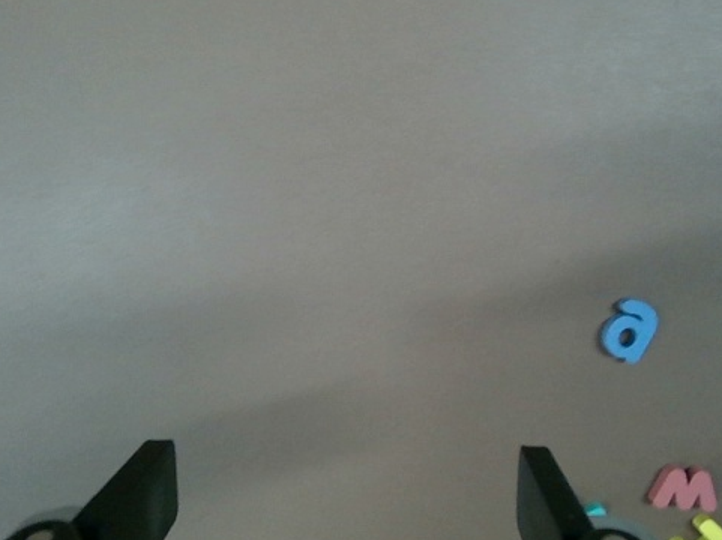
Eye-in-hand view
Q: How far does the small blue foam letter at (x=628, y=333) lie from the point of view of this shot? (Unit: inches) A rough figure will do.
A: It's about 13 inches away.
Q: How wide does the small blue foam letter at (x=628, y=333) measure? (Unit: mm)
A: About 25 millimetres across.
